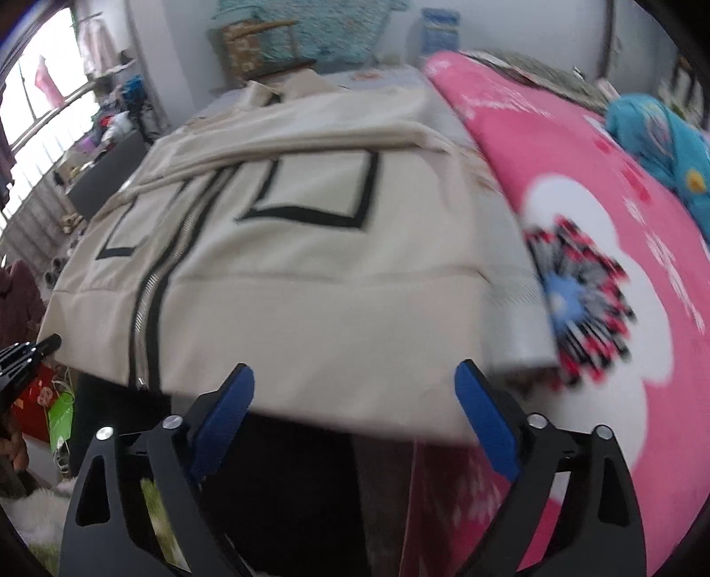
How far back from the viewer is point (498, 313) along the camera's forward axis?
0.144 metres

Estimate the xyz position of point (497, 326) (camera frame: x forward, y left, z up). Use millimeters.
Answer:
(140, -83, -18)

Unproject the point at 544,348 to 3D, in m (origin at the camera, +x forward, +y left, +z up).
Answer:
(0.129, -0.113, -0.032)

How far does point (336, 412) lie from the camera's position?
138 millimetres

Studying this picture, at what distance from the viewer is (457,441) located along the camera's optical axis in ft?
0.388

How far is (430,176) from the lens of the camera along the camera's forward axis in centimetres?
22.6

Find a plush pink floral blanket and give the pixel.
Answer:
(599,249)

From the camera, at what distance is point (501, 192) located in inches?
8.37

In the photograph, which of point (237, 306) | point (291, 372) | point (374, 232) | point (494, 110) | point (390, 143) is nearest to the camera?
point (291, 372)

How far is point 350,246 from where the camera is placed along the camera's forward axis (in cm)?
19.2

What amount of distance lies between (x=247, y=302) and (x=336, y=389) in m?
0.082

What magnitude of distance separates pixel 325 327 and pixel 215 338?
0.251 feet

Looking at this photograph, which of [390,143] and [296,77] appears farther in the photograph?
[296,77]

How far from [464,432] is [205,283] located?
0.196 meters

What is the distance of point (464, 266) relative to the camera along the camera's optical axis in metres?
0.166

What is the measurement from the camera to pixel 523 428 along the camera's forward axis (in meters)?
0.064

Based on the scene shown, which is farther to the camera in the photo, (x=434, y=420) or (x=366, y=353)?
(x=366, y=353)

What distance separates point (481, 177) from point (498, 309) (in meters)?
0.142
